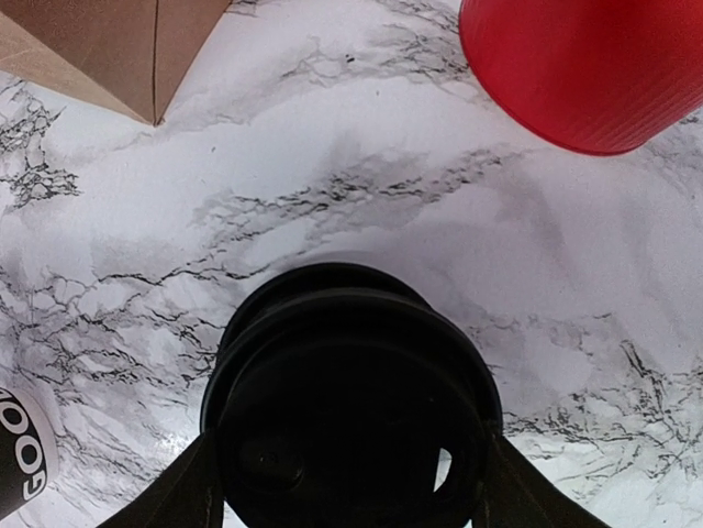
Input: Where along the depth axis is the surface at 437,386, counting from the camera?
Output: About 0.083 m.
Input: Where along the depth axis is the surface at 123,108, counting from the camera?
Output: About 0.133 m.
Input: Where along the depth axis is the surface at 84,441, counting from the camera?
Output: About 0.147 m.
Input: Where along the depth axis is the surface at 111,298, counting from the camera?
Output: About 0.148 m.
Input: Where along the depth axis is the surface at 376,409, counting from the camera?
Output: About 0.084 m.
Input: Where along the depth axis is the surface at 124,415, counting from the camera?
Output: About 0.144 m.
